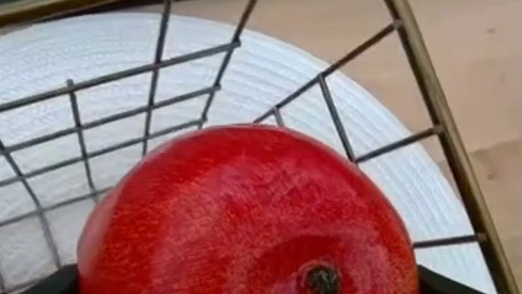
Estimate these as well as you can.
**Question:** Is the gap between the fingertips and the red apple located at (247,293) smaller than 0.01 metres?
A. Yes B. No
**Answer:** B. No

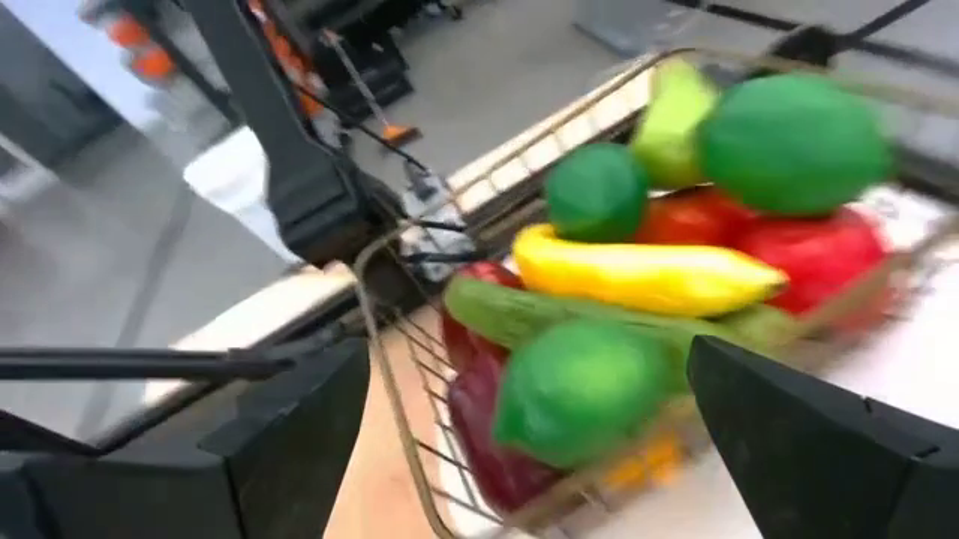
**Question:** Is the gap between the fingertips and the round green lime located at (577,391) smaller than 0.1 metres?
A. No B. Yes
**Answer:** B. Yes

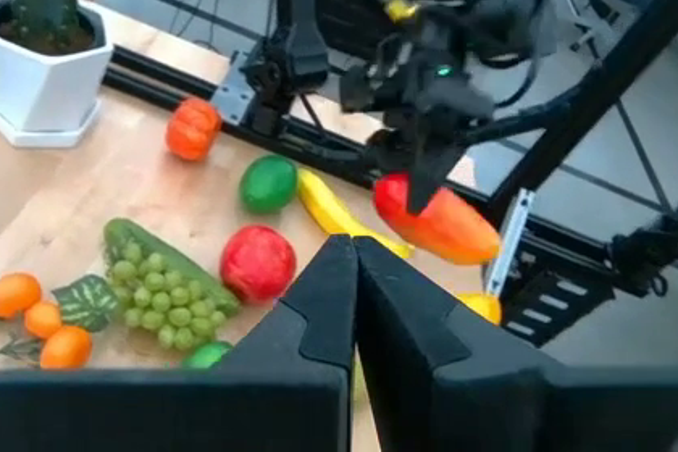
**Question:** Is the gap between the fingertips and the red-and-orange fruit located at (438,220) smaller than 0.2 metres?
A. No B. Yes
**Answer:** A. No

